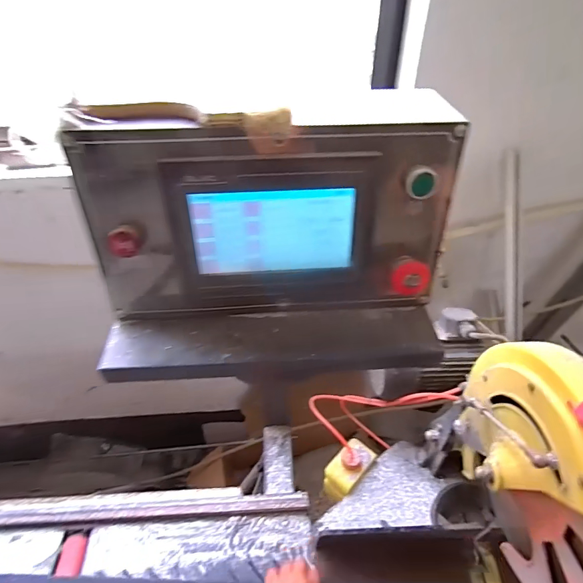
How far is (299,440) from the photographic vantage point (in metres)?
1.446

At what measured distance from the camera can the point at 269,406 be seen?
913 millimetres

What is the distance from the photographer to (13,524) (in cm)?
74.6

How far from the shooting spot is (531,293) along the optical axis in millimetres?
1059

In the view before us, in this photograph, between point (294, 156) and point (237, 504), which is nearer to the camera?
point (294, 156)

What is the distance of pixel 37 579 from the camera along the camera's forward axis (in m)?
0.670

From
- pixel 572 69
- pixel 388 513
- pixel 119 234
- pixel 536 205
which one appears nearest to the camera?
pixel 119 234

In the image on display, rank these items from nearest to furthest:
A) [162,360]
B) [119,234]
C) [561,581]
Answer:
1. [119,234]
2. [162,360]
3. [561,581]

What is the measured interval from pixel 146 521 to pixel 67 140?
0.688 m

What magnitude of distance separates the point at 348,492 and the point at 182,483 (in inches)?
32.96

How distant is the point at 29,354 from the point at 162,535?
0.779 m

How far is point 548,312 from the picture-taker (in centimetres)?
104.8

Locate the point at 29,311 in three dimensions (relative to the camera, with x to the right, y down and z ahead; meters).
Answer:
(-0.757, 0.059, 1.136)

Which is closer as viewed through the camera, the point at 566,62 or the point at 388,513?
the point at 388,513

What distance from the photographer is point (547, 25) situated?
85.3cm

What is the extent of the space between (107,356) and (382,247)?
30.8 centimetres

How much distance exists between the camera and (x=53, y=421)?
1.384 m

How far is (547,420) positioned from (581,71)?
0.812m

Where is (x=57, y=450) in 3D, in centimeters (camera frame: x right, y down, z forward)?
(-86.5, 58.9, 145.0)

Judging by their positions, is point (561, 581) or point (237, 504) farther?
point (237, 504)

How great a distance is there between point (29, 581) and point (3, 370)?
2.340ft

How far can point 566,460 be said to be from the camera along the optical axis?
0.416 m

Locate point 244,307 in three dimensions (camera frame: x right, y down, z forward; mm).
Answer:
(-54, 18, 448)
